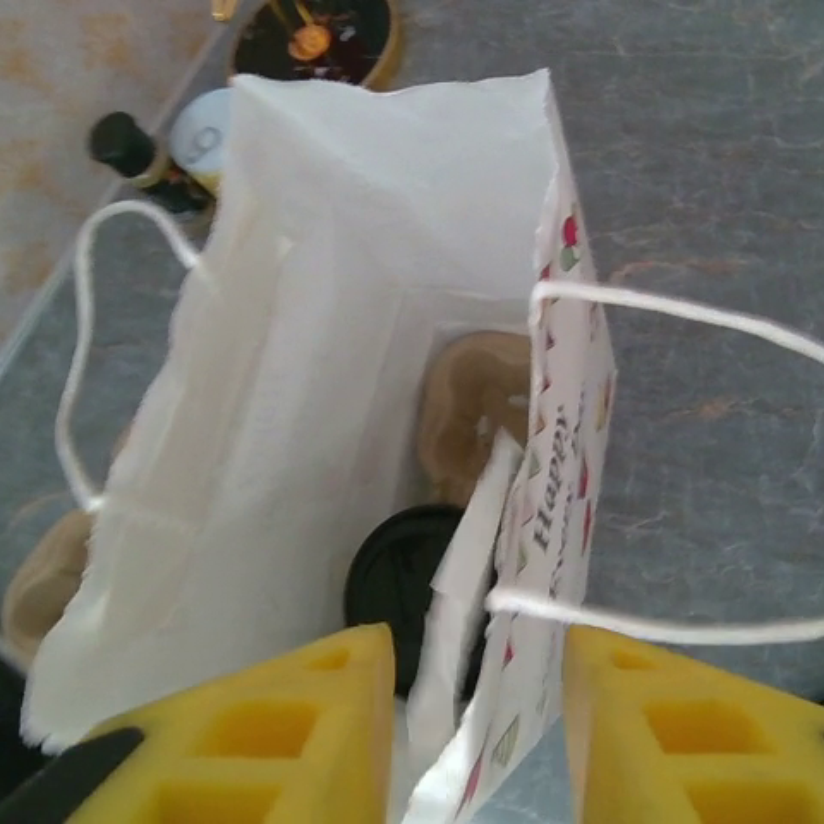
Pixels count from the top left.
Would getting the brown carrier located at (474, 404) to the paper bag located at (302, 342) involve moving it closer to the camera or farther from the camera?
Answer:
Closer
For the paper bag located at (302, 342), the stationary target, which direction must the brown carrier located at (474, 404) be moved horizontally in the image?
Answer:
Left
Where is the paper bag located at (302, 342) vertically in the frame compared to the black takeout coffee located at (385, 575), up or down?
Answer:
Up
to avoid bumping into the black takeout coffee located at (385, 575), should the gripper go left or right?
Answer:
Right
